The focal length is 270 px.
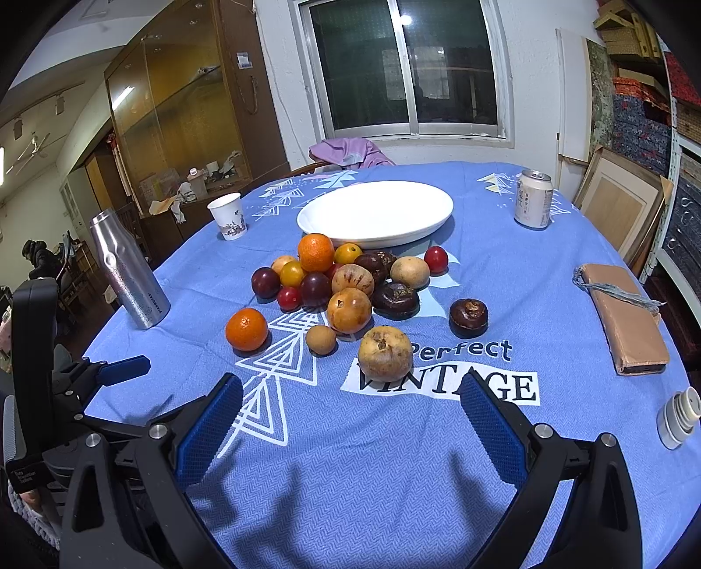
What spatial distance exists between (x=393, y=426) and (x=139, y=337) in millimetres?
387

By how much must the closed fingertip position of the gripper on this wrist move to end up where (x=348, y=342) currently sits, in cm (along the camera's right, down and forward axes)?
(-0.5, 0.7, 13.1)

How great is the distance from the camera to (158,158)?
1.349 metres

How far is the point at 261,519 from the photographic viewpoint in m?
0.133

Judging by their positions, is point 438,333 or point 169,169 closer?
point 438,333

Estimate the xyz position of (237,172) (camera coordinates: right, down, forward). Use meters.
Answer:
(-0.672, -0.736, 1.352)

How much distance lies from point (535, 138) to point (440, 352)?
1.571 metres

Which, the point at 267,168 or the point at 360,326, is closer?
the point at 360,326

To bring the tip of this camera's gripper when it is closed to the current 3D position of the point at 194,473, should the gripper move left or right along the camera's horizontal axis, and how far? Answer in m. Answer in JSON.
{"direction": "left", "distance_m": 0.050}

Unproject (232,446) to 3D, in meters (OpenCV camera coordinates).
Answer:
(-0.099, 0.122, 0.183)

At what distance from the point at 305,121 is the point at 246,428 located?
167.3 centimetres

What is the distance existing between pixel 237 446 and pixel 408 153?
1.599 metres

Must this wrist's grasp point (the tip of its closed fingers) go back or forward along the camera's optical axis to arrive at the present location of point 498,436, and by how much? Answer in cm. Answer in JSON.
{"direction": "back", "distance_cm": 5.6}

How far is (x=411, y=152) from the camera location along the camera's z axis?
54.24 inches

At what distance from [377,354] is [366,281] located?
0.093 meters

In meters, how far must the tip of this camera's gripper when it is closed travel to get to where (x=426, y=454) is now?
0.092

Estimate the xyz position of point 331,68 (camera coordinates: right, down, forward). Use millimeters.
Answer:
(-133, -1428, 1222)

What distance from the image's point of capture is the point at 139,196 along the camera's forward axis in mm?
1484

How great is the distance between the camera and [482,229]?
1.267ft

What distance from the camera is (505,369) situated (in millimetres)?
199

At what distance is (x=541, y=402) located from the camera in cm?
16.6

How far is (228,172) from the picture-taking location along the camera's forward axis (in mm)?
1468

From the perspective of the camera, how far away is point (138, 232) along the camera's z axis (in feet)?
4.780

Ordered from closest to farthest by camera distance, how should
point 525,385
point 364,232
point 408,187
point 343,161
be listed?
point 525,385 → point 364,232 → point 408,187 → point 343,161

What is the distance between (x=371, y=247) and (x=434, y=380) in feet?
0.656

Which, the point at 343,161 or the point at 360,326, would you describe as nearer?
the point at 360,326

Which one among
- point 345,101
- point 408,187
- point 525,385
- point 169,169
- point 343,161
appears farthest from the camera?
point 169,169
